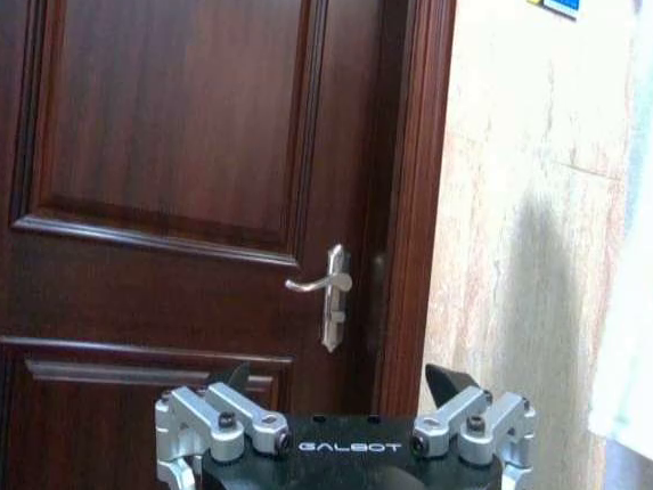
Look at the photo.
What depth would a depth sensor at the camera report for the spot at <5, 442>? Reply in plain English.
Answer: Seen from the camera, the spot at <5, 442> lies at a depth of 547 millimeters.
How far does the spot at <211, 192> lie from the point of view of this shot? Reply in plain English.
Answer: The depth at the spot at <211, 192> is 630 millimeters.
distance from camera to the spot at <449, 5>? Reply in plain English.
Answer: In this image, the depth of the spot at <449, 5> is roughly 625 millimeters.
